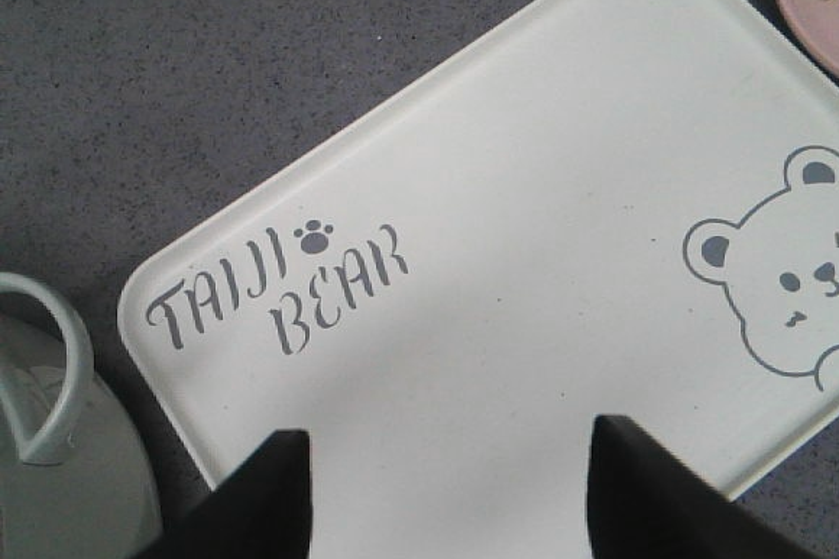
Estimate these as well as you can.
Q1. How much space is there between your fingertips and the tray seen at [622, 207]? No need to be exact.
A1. 28 cm.

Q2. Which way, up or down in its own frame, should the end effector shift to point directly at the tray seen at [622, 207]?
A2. Down.

